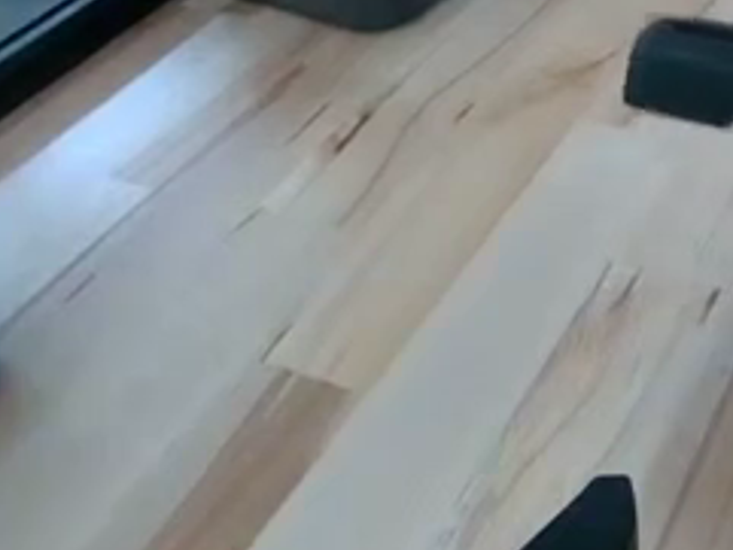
(1) Please tell me the depth of the point at x=494, y=253 as seen from the camera. [cm]
Solution: roughly 33.0 centimeters
(2) When you look at this picture and think about how far things are from the camera, which would you say is nearer, the point at x=399, y=332 or the point at x=351, y=123?
Solution: the point at x=399, y=332
(3) Along the viewing direction, how far away is the point at x=342, y=369? [cm]
Solution: roughly 30.6 centimeters
(4) What distance separates the point at x=336, y=530 from the camera? [cm]
Solution: roughly 26.3 centimeters
(5) What's the 3D distance the point at x=351, y=123 to the point at x=399, y=332? [cm]
Solution: roughly 12.1 centimeters
(6) need distance the point at x=336, y=530 to the point at x=107, y=168
[cm]
Solution: roughly 20.2 centimeters
(7) Is the point at x=107, y=168 less than 20 centimeters out from the lens?
Solution: no
